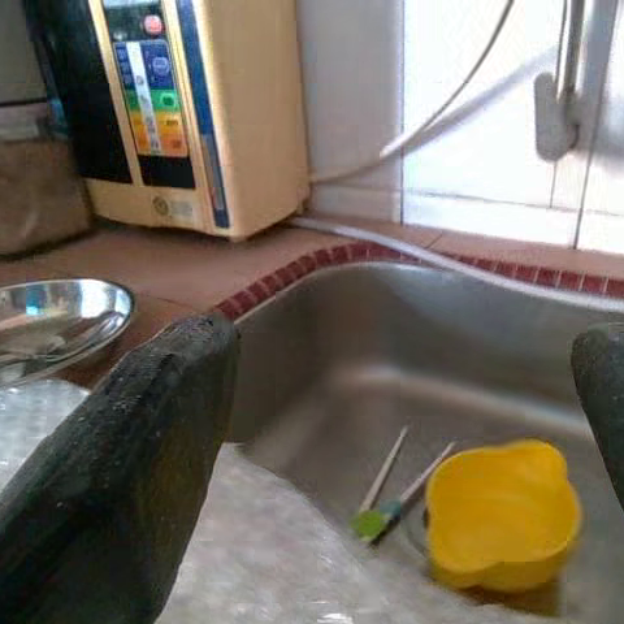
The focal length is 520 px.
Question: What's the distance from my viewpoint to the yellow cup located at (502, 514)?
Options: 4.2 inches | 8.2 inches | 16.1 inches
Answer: 16.1 inches

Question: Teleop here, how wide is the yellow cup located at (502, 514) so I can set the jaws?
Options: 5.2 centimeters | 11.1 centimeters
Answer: 11.1 centimeters

